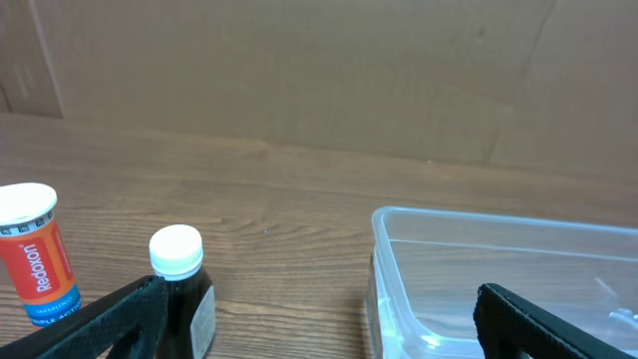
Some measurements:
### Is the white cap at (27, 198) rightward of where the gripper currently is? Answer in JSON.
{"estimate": false}

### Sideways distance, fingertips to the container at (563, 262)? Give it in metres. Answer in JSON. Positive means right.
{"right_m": 0.235}

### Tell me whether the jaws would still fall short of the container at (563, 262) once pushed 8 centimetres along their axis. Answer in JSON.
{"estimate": true}

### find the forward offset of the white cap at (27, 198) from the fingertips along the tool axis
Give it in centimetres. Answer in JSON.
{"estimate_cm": 8.0}

